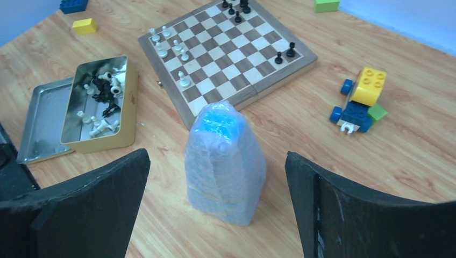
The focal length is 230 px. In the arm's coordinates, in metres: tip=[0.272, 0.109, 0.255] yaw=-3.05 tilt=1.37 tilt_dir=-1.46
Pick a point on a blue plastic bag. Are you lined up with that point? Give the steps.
Blue plastic bag: pixel (225, 160)
Spot straight below the gripper: (230, 192)
Error right in the picture ~ 0.000 m
Error up in the picture ~ 0.015 m
Picture right, in the arm's axes = (cos(yaw), sin(yaw)) = (cos(-3.05), sin(-3.05)) = (-0.996, -0.091)
Picture up, in the arm's axes = (-sin(yaw), cos(yaw)) = (0.091, -0.996)
Move = error right * picture right + error up * picture up = 0.000 * (-0.996, -0.091) + 0.015 * (0.091, -0.996) = (0.001, -0.015) m
Target = tip + move = (0.272, 0.109) + (0.001, -0.015) = (0.273, 0.094) m
Length of the move = sqrt(0.001**2 + (-0.015)**2) = 0.015 m
Lined up (within 0.02 m)? 0.015 < 0.02, so yes
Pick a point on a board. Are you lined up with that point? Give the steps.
Board: pixel (235, 73)
Spot straight below the gripper: (230, 192)
Error right in the picture ~ 0.003 m
Error up in the picture ~ 0.252 m
Picture right, in the arm's axes = (cos(yaw), sin(yaw)) = (cos(-3.05), sin(-3.05)) = (-0.996, -0.091)
Picture up, in the arm's axes = (-sin(yaw), cos(yaw)) = (0.091, -0.996)
Move = error right * picture right + error up * picture up = 0.003 * (-0.996, -0.091) + 0.252 * (0.091, -0.996) = (0.020, -0.251) m
Target = tip + move = (0.272, 0.109) + (0.020, -0.251) = (0.292, -0.142) m
Length of the move = sqrt(0.020**2 + (-0.251)**2) = 0.252 m
Lined up (within 0.02 m)? 0.252 >= 0.02, so no
